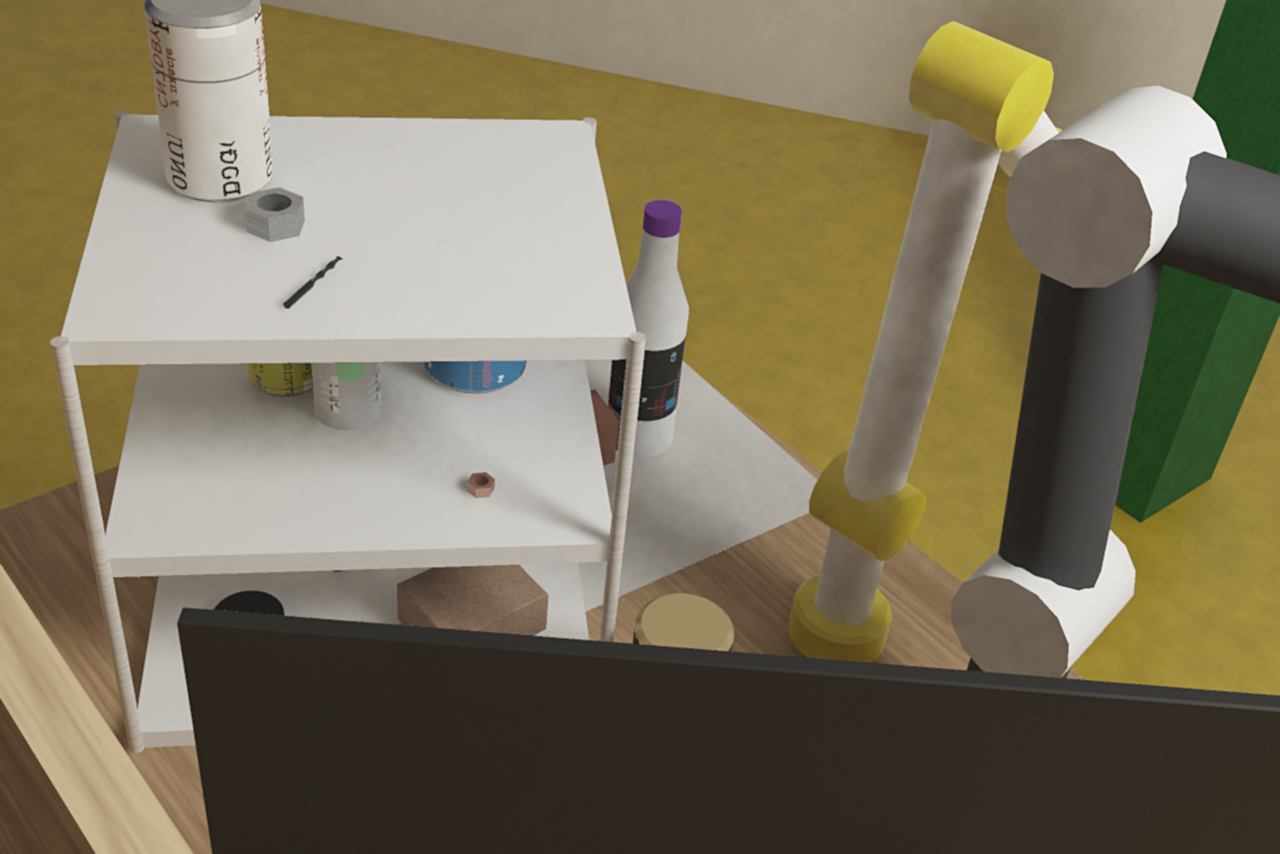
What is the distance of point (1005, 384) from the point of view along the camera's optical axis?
8.911 ft

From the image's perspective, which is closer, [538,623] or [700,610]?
[700,610]

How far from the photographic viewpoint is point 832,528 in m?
1.095

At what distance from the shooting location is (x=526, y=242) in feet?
3.094

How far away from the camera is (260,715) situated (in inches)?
22.43

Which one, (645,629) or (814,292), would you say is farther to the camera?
(814,292)

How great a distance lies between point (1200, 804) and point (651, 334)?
28.49 inches

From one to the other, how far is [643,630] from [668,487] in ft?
1.020

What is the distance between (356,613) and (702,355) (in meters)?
1.630

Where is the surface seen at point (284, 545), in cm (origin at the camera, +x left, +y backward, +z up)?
(22.2, -95.0, -7.4)

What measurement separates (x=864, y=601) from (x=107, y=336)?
1.878ft

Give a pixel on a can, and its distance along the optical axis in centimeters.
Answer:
(211, 96), 90.0 centimeters

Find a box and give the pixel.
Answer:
[474, 599]

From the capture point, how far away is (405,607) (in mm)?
1110

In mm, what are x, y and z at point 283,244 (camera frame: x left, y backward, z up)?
(215, -918, 110)

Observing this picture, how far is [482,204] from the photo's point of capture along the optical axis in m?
0.974

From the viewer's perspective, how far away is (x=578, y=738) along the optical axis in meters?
0.572

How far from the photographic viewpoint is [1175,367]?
7.503ft

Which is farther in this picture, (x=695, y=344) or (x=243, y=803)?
(x=695, y=344)
